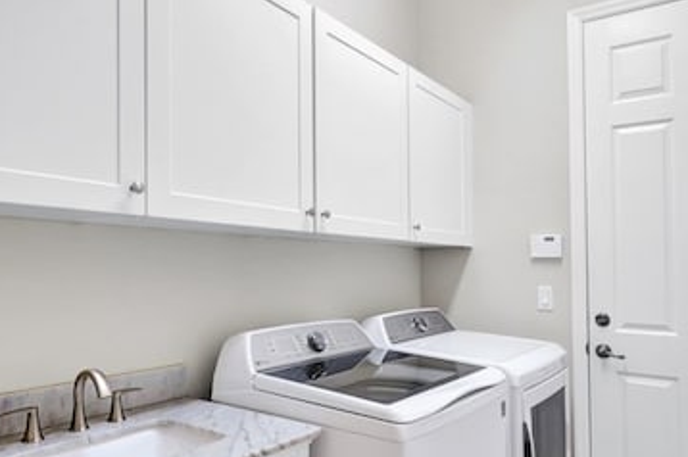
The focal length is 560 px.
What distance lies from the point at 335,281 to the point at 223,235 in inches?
25.1

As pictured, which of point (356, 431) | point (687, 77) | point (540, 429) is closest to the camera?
point (356, 431)

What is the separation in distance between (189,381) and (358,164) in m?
0.95

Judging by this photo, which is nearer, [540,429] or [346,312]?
[540,429]

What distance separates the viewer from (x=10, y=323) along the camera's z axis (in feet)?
4.49

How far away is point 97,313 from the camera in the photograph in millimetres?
1550

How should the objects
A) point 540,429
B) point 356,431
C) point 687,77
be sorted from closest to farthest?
point 356,431
point 540,429
point 687,77

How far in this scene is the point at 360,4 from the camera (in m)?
2.74

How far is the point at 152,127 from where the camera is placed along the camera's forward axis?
53.2 inches

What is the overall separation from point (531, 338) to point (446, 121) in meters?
1.10

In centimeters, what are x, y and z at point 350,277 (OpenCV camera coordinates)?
(3, 23, 251)

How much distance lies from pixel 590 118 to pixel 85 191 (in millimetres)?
2199

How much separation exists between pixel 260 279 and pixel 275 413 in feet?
1.98

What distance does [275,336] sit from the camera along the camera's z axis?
1.86 meters

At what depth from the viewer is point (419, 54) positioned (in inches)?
125

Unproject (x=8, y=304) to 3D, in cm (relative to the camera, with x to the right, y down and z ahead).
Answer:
(-82, 19, 137)

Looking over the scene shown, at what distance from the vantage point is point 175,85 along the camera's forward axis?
1.42 meters

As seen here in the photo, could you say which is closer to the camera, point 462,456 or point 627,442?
point 462,456

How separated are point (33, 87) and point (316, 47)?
0.96m

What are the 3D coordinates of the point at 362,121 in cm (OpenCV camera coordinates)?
(7, -38, 209)

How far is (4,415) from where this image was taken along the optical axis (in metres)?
1.31

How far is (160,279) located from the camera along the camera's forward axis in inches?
67.9
